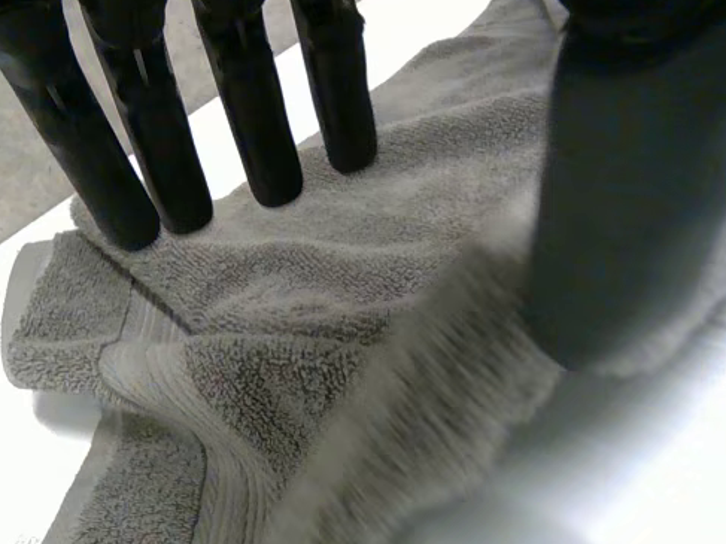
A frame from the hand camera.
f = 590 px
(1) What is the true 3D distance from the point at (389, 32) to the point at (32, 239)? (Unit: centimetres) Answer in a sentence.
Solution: A string stretched from the point at (389, 32) to the point at (32, 239) would measure 48.0 centimetres.
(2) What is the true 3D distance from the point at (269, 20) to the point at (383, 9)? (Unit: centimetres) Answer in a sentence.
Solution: A string stretched from the point at (269, 20) to the point at (383, 9) would measure 15.6 centimetres.
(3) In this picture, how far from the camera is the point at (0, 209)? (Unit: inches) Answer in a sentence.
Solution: The point at (0, 209) sits 24.6 inches from the camera.
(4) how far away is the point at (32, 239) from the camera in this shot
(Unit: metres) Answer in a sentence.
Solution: The distance from the camera to the point at (32, 239) is 0.612 metres.
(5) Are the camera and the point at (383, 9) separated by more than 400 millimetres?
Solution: Yep.
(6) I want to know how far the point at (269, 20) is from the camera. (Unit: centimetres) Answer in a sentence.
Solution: The point at (269, 20) has a depth from the camera of 79.4 centimetres.
